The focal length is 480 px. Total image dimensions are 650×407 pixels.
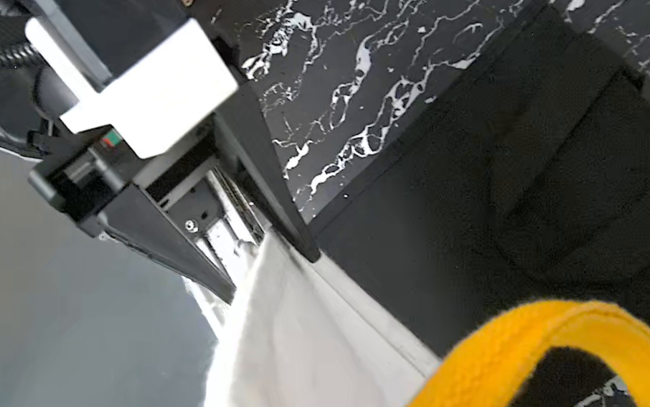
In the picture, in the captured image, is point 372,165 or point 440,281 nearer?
point 440,281

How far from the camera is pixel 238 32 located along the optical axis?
54.8cm

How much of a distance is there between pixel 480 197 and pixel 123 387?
425 millimetres

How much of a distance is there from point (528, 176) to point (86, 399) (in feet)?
1.714

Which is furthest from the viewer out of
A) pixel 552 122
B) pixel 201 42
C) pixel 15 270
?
pixel 15 270

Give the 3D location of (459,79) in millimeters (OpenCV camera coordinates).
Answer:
(120, -100, 443)

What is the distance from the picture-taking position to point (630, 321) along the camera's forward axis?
4.11 inches

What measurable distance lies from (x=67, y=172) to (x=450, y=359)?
161 mm

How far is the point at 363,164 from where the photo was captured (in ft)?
1.553

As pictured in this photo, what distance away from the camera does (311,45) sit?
0.512 meters

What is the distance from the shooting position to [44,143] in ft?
1.314

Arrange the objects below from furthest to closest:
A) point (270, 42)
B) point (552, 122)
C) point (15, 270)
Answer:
1. point (15, 270)
2. point (270, 42)
3. point (552, 122)

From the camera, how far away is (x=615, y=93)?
1.254 feet

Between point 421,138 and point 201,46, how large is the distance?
337mm

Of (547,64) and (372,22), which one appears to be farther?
(372,22)

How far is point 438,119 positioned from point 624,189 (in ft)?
0.526

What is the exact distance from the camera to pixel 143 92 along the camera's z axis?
131 mm

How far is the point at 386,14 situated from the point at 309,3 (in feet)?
0.274

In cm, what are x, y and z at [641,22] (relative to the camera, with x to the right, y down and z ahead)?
(25.7, -13.3, 40.4)

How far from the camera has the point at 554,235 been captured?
1.284 ft

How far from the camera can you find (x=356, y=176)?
46.2 cm

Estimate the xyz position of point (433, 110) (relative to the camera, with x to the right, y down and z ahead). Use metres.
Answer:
(0.099, -0.075, 0.447)

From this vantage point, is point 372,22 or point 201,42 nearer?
point 201,42
